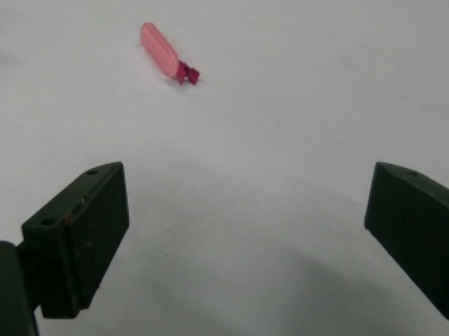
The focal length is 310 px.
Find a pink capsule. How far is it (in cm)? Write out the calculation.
Position in the image: (174, 69)
Edges: (157, 65), (173, 50)
Size in the image = sqrt((173 - 157)**2 + (65 - 50)**2) = 22 px
Real size ~ 1.3 cm
Distance from the camera = focal length * real size / size in the image = 310 * 1.3 / 22 = 18.3 cm
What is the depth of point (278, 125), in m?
0.158
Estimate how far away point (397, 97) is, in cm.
17.9
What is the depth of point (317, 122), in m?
0.162
